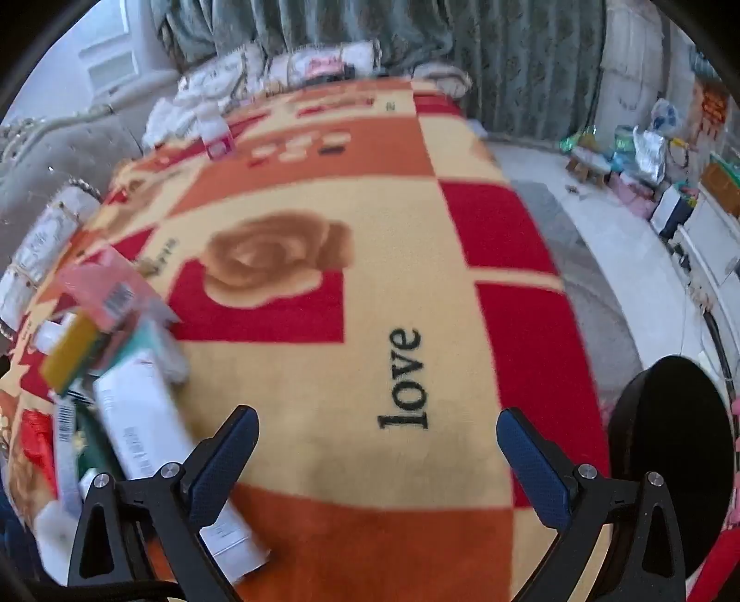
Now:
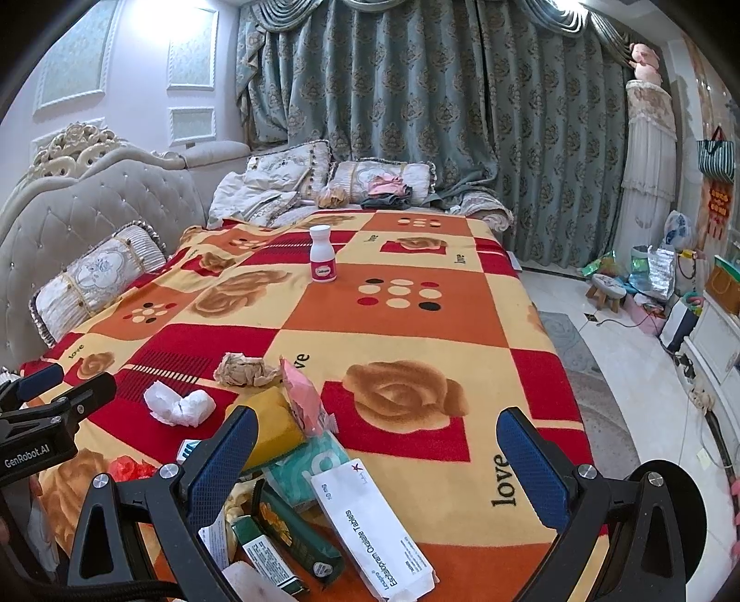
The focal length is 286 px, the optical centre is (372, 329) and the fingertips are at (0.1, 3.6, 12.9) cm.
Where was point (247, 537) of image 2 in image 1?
[80, 472]
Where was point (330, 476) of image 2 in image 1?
[112, 378]
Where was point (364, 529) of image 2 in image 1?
[148, 451]
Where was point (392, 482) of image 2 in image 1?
[219, 380]
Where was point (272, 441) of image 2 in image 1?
[62, 346]
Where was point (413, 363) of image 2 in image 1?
[288, 212]
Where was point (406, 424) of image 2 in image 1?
[258, 292]
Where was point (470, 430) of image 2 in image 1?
[351, 289]
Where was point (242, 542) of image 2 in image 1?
[80, 478]
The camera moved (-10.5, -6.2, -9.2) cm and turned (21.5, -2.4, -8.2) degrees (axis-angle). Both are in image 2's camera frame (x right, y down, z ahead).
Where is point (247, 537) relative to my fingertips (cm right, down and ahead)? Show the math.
Same point in image 1: (80, 472)
Lens distortion: too large to triangulate
Depth ≈ 15.7 cm
Right of the camera ≈ -9.4 cm
Down from the camera ≈ 15.6 cm
Offset = (right, down, depth) − fingertips = (-9.4, 15.6, 15.7) − (0.1, 3.6, 12.9) = (-9.5, 12.0, 2.8) cm
Would closing now pinch that exact spot? no
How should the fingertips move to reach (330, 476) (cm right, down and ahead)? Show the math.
Same point in image 1: (112, 378)
Lens distortion: too large to triangulate
Depth ≈ 18.8 cm
Right of the camera ≈ -3.1 cm
Down from the camera ≈ 10.7 cm
Offset = (right, down, depth) − fingertips = (-3.1, 10.7, 18.8) − (0.1, 3.6, 12.9) = (-3.2, 7.1, 5.9) cm
Would closing now pinch that exact spot? no
